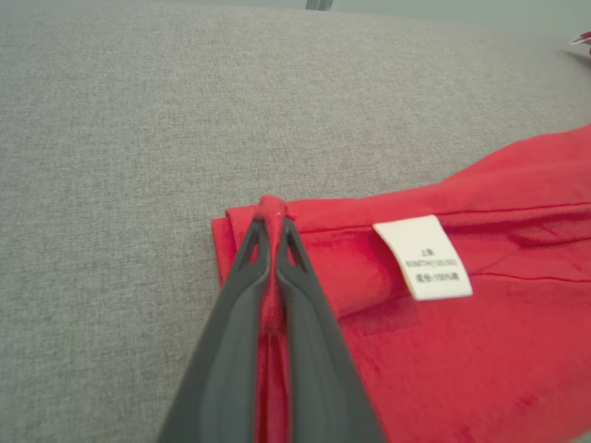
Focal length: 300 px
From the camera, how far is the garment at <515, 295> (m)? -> Looks like 0.147 meters.
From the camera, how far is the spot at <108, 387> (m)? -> Looks like 0.098 meters.
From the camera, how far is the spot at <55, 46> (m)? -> Looks like 0.181 meters.
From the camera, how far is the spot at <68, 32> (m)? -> Looks like 0.193 meters.
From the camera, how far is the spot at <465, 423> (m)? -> Looks like 0.115 meters.
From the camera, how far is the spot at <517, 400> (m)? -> Looks like 0.124 meters.
